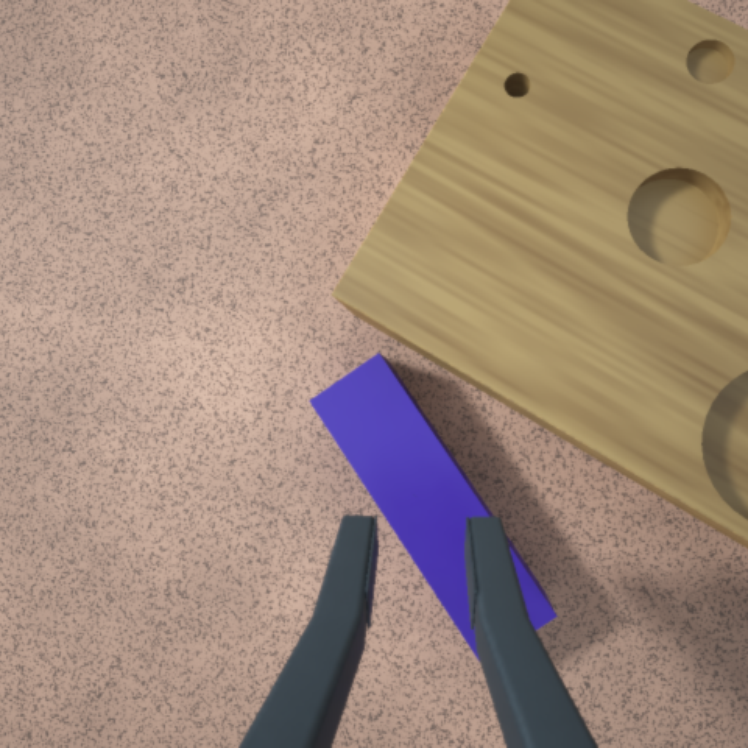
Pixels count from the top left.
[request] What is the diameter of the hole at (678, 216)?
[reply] 3cm
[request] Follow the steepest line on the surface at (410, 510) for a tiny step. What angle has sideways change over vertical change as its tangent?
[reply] 90°
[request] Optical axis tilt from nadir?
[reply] 10°
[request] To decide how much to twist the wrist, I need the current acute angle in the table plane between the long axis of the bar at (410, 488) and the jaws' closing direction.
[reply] 55°
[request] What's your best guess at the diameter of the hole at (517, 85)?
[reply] 1cm
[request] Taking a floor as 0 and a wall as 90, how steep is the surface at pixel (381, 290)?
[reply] 0°
